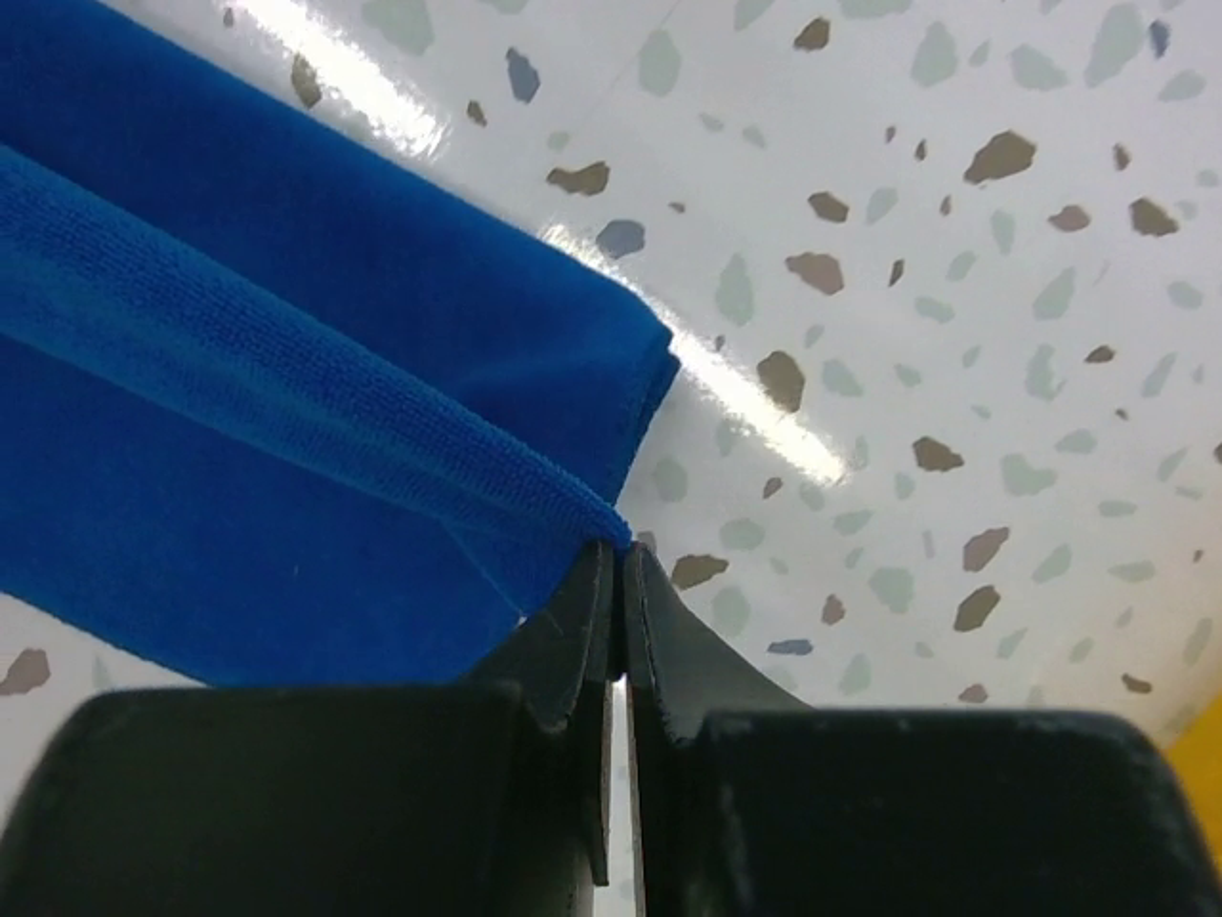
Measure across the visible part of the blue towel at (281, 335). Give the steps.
Actual size ≈ 18.0 cm
Opposite edges: (116, 643), (377, 158)
Apparent size = √((377 - 116)² + (643 - 158)²) = 551 px
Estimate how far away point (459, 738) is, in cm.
3.3
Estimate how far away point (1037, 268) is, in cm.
25.3
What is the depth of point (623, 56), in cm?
23.0
